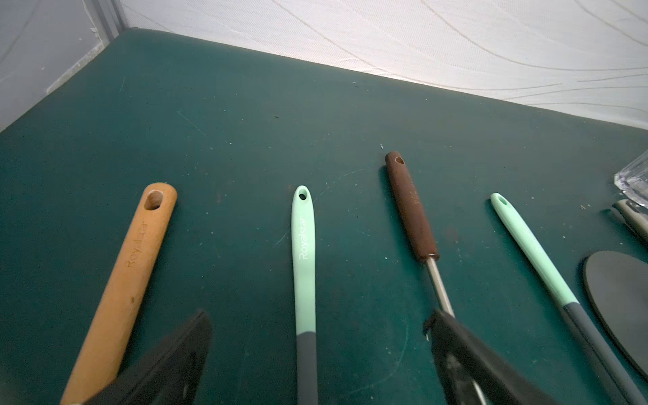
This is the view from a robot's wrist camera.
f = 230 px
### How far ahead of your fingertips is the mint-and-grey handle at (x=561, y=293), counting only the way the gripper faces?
Around 2.7 in to go.

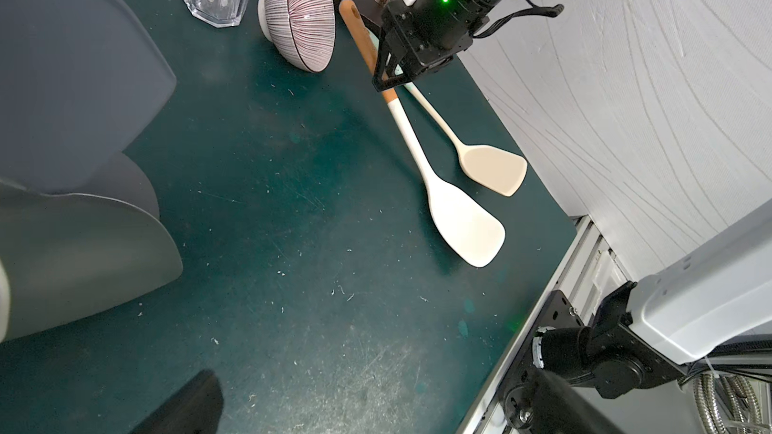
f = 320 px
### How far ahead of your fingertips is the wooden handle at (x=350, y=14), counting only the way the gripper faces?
Around 14.0 in to go.

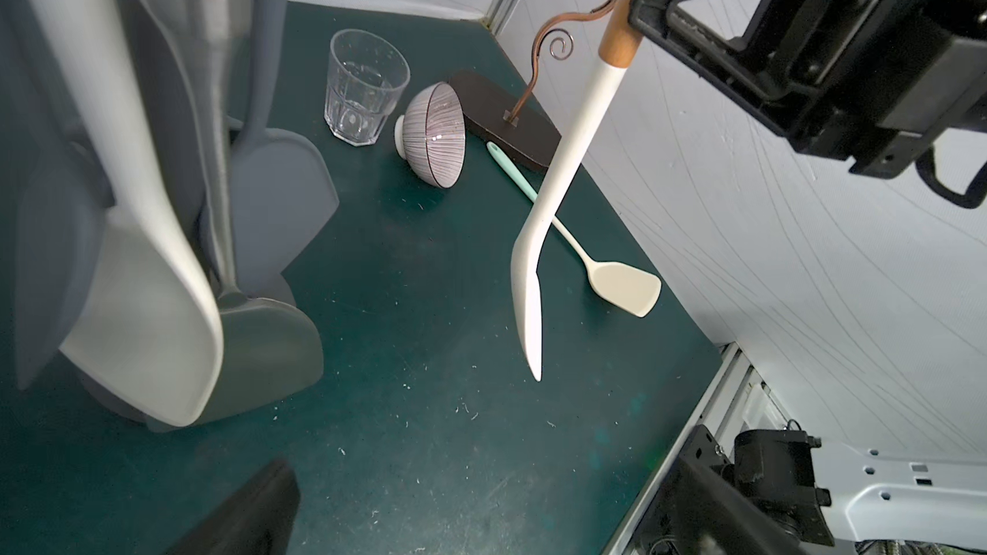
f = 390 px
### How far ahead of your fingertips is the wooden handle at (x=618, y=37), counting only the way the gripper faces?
Around 4.1 in to go.

